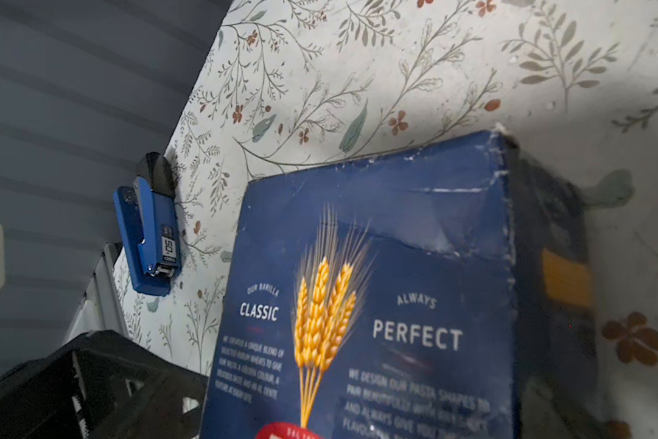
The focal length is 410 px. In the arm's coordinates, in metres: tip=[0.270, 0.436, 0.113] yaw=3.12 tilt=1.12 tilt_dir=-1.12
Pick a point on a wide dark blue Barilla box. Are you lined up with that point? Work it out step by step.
Wide dark blue Barilla box: at (411, 281)
Spot straight below the gripper: (413, 393)
Offset right in the image ≈ 0.002 m
Offset up in the image ≈ 0.028 m
Image right, in the arm's axes = (cos(yaw), sin(yaw)) = (cos(3.12), sin(3.12)) = (-1.000, 0.022)
Image up, in the arm's axes = (-sin(yaw), cos(yaw)) = (-0.022, -1.000)
Move = offset right * image right + offset up * image up = 0.002 * (-1.000, 0.022) + 0.028 * (-0.022, -1.000) = (-0.003, -0.028) m
New position = tip + move = (0.270, 0.436) + (-0.003, -0.028) = (0.267, 0.408) m
Length of the move = sqrt((-0.003)^2 + (-0.028)^2) = 0.028 m
Lined up (within 0.02 m)? 0.028 >= 0.02, so no
